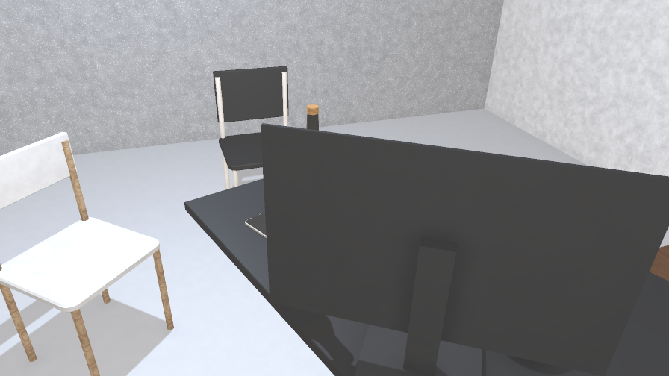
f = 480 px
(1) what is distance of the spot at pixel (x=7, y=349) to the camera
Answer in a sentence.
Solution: From where the picture was taken, the spot at pixel (x=7, y=349) is about 2.016 meters away.
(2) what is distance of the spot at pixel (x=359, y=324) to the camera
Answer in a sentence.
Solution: From where the picture was taken, the spot at pixel (x=359, y=324) is about 0.975 meters away.
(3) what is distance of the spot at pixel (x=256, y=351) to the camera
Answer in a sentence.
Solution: From where the picture was taken, the spot at pixel (x=256, y=351) is about 2.041 meters away.
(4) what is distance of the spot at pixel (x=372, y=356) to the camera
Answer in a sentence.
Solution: From where the picture was taken, the spot at pixel (x=372, y=356) is about 0.892 meters away.
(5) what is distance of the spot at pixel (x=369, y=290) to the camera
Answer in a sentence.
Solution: From where the picture was taken, the spot at pixel (x=369, y=290) is about 0.840 meters away.
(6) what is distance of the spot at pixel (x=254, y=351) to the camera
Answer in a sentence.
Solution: From where the picture was taken, the spot at pixel (x=254, y=351) is about 2.037 meters away.
